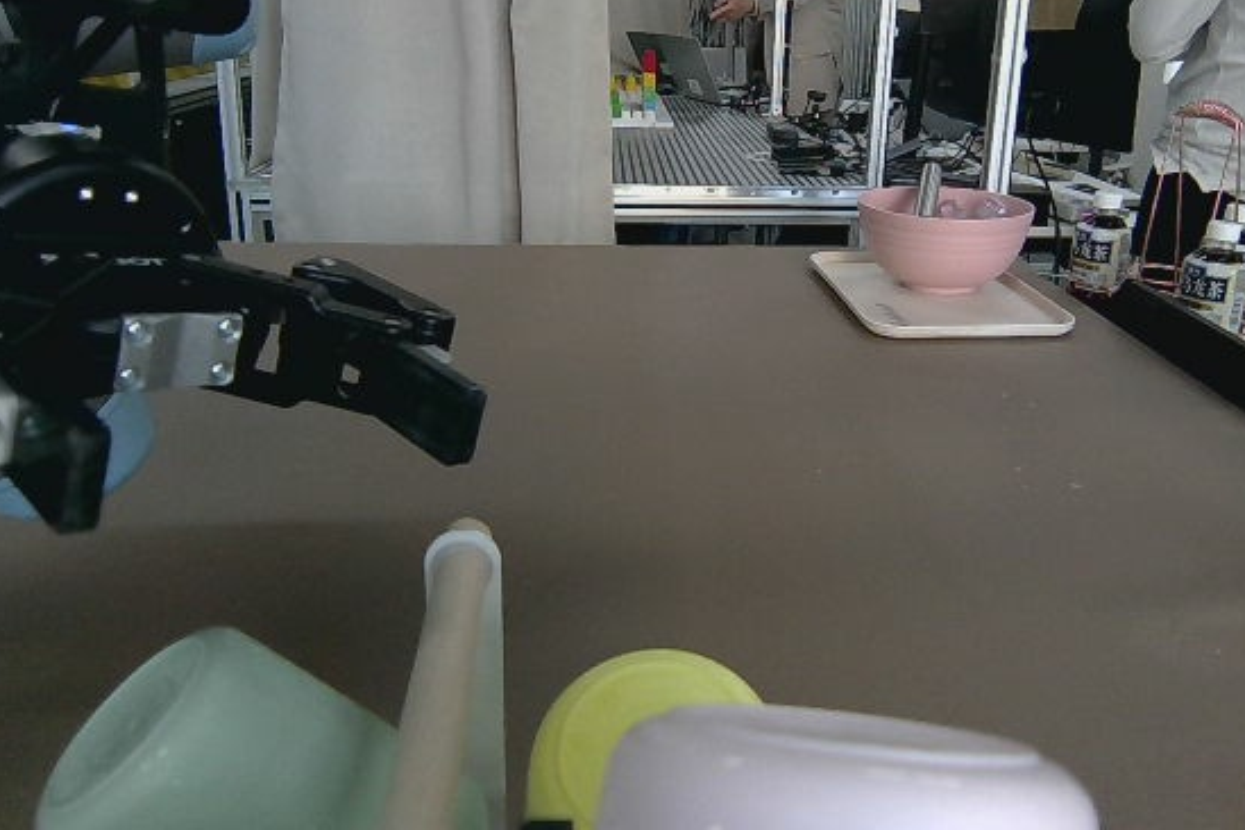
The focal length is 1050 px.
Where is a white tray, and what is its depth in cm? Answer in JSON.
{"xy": [1001, 309], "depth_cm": 112.1}
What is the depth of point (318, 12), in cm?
187.6
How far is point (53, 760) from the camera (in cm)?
44.2
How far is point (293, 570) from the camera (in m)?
0.592
